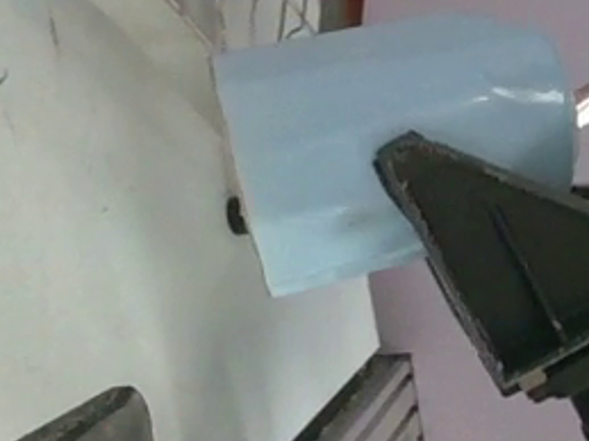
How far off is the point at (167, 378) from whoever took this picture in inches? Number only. 20.4
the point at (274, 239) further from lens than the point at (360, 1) no
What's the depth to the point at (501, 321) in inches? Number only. 11.5
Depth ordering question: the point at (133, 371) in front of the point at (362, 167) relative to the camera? no
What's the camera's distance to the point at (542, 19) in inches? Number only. 29.0
